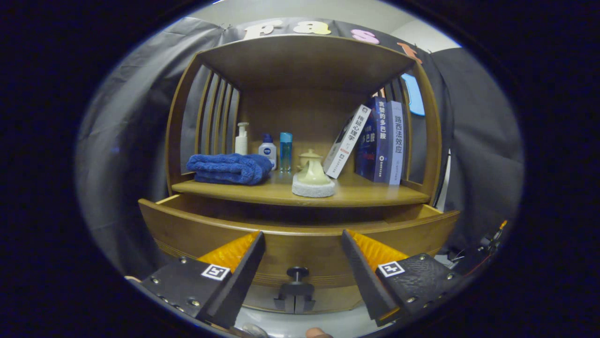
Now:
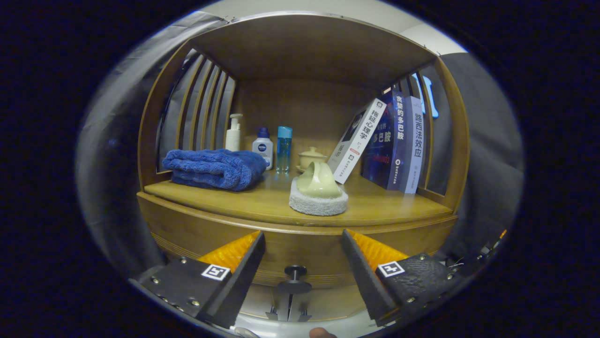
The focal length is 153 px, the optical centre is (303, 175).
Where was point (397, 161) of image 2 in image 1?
[381, 158]
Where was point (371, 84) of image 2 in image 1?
[360, 90]
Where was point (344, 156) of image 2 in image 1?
[336, 155]
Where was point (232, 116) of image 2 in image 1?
[240, 124]
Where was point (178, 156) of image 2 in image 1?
[200, 159]
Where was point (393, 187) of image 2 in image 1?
[379, 179]
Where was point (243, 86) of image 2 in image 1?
[246, 96]
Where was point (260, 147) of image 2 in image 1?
[266, 151]
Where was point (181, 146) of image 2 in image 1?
[200, 151]
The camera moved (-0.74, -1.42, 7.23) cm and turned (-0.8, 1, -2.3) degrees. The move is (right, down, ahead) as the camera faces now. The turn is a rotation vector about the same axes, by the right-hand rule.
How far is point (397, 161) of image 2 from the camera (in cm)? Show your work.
Same point in image 1: (381, 158)
Lens distortion: too large to triangulate
Depth ≈ 28.6 cm
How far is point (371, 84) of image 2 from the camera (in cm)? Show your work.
Same point in image 1: (360, 90)
Lens distortion: too large to triangulate
Depth ≈ 39.1 cm
